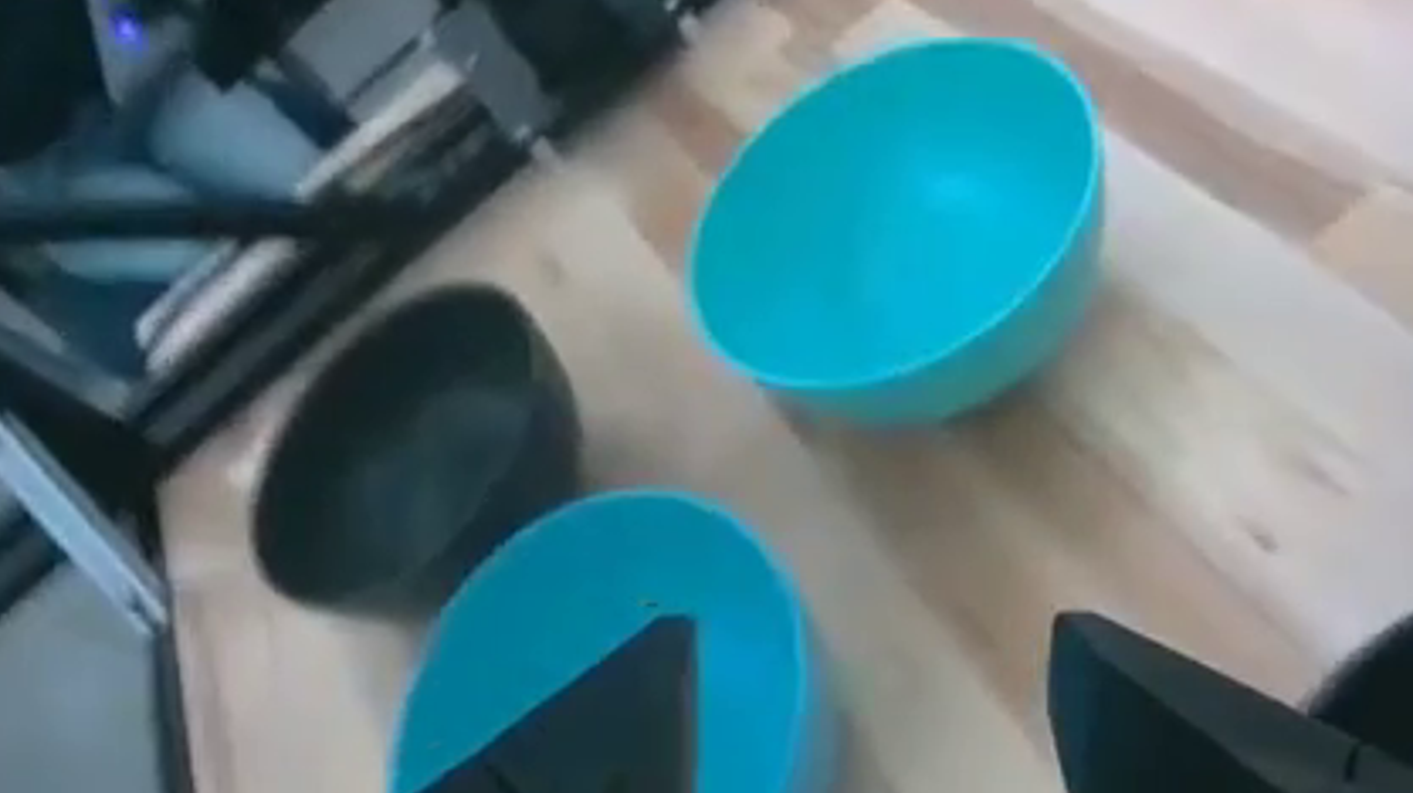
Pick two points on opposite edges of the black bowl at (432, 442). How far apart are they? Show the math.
Real span ≈ 14.6 cm
Opposite edges: (267, 579), (550, 346)
Span in pixels = √((550 − 267)² + (579 − 346)²) = 367 px
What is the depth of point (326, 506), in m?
0.475
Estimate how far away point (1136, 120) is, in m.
0.435
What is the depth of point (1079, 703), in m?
0.097
